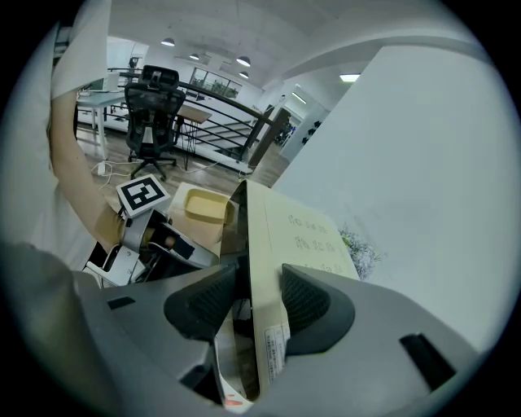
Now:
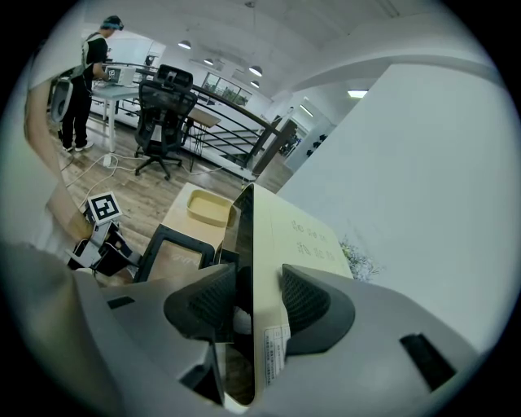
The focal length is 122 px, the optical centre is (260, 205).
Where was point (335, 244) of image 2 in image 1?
[335, 234]
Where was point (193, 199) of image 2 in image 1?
[189, 198]
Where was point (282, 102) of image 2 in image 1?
[274, 90]
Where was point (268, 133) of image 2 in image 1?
[261, 123]
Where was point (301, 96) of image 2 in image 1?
[292, 83]
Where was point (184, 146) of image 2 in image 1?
[177, 145]
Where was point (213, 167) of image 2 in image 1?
[208, 163]
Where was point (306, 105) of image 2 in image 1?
[298, 92]
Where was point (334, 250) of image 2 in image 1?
[333, 241]
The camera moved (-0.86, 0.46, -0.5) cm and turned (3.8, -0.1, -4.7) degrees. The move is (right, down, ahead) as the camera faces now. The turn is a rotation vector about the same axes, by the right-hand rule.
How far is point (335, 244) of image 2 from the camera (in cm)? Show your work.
Same point in image 1: (335, 234)
Lens distortion: too large to triangulate
Estimated depth ≈ 19.8 cm
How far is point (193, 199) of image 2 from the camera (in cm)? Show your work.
Same point in image 1: (189, 198)
Lens distortion: too large to triangulate
Estimated depth ≈ 42.6 cm
